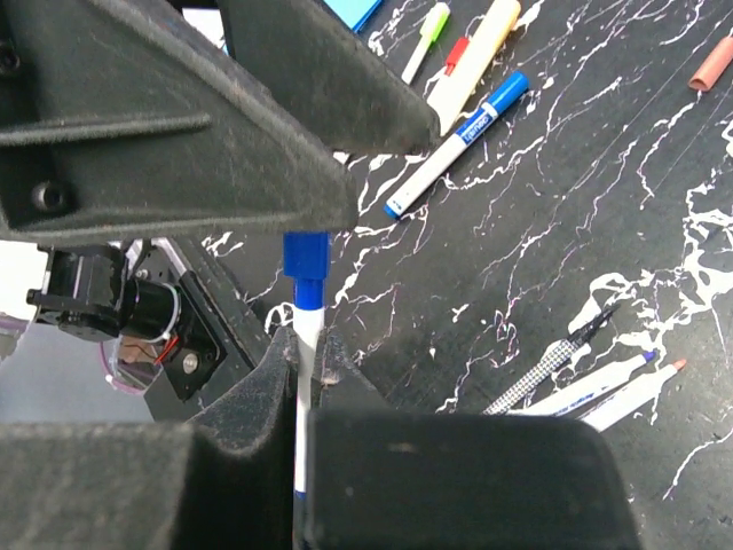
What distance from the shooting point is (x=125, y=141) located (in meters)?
0.106

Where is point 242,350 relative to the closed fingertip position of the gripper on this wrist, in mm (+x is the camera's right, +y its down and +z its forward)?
(-102, 52, 319)

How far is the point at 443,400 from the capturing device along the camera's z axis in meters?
0.351

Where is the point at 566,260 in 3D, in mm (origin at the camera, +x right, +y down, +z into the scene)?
(132, -9, 336)

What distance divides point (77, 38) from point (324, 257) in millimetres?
73

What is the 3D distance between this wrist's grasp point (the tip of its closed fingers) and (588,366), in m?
0.226

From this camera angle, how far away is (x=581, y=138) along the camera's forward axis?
1.165 ft

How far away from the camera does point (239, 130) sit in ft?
0.324

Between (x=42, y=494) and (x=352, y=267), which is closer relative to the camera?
(x=42, y=494)

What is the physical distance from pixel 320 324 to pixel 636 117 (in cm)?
30.3

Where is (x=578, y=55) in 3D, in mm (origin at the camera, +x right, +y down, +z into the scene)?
(156, -161, 374)

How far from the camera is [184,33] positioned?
0.095 metres

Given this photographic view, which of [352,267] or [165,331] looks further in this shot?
[165,331]

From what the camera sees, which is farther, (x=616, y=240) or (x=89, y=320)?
(x=89, y=320)

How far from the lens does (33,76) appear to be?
4.11 inches

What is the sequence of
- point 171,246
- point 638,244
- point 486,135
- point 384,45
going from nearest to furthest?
1. point 638,244
2. point 486,135
3. point 384,45
4. point 171,246

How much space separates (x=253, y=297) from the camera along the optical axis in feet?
1.561

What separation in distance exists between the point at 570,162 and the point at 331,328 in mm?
221

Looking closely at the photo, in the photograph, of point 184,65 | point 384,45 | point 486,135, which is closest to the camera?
point 184,65

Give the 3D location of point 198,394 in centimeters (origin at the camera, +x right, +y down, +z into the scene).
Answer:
(-16.5, 11.8, 47.7)

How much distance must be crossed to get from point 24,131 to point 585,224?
32.0cm

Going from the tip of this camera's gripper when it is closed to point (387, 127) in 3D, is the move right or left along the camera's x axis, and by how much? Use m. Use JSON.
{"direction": "right", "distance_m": 0.023}

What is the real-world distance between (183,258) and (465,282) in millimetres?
334

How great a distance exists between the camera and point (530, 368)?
0.328m

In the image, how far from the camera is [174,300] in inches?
20.06

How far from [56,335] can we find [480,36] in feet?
2.074

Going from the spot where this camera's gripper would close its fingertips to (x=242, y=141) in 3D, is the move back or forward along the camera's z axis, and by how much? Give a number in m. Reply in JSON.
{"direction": "back", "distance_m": 0.049}
